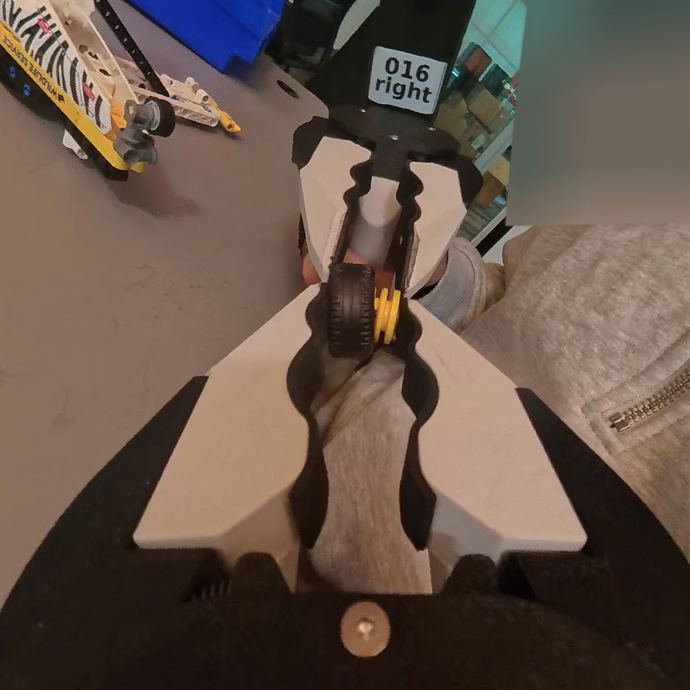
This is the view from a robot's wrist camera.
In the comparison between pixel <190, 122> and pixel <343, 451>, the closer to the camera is pixel <343, 451>.
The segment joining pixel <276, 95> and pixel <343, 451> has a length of 48.4 centimeters.
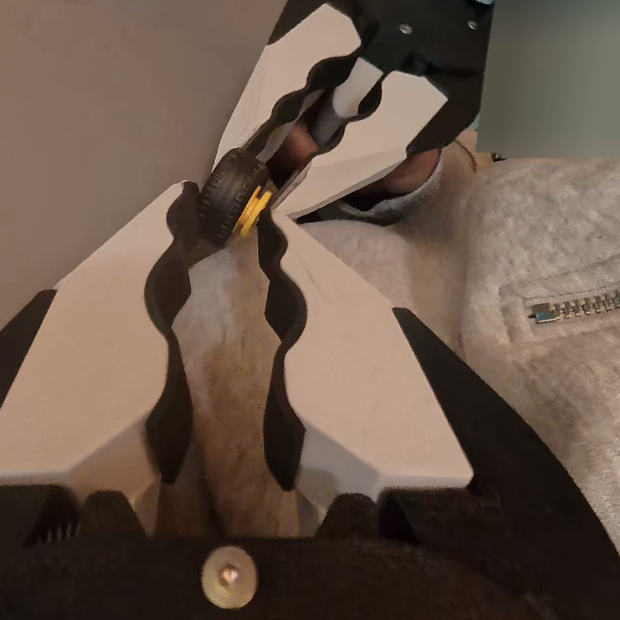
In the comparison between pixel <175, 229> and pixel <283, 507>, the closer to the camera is pixel <175, 229>.
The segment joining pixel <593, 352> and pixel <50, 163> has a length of 16.0 centimeters.
